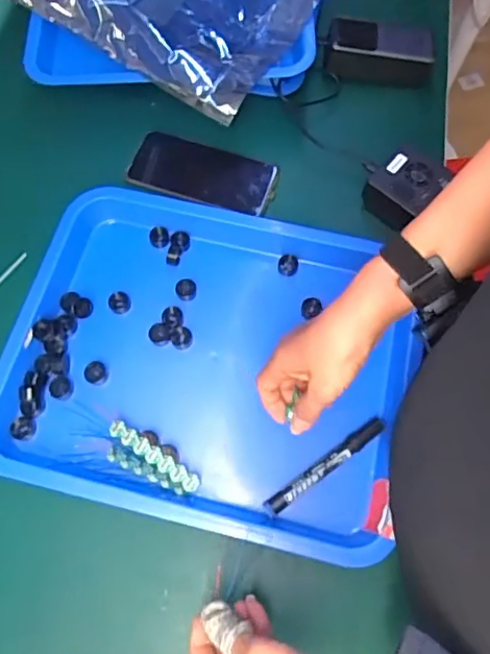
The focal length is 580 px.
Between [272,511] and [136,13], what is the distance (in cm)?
54.9

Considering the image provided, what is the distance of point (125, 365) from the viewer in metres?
0.577

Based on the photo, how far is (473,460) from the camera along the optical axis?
29.7cm

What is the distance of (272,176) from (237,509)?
13.83 inches

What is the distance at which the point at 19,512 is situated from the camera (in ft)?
1.856

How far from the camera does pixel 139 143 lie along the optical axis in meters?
0.700

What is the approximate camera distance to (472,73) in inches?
59.59

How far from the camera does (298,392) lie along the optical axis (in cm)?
52.8

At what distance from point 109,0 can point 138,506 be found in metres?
0.542

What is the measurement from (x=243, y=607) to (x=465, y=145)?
1543 millimetres

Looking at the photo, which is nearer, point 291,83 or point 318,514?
point 318,514

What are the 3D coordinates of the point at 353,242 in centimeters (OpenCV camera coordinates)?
(11.3, -8.9, 59.6)

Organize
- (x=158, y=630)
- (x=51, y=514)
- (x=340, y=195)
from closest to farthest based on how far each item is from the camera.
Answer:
(x=158, y=630) → (x=51, y=514) → (x=340, y=195)

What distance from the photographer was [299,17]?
627 millimetres

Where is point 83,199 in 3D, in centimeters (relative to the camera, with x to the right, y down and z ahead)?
(-16.9, -13.6, 60.3)

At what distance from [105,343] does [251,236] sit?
0.608 ft

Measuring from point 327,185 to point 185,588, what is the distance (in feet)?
1.389

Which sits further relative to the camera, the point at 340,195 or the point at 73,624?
the point at 340,195

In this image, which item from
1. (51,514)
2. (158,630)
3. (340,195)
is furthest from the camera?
(340,195)

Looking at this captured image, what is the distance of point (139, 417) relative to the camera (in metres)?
0.564

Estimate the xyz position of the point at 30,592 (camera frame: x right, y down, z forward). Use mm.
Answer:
(-182, 222, 531)

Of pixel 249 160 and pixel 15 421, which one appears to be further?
pixel 249 160

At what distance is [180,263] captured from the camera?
0.621 m
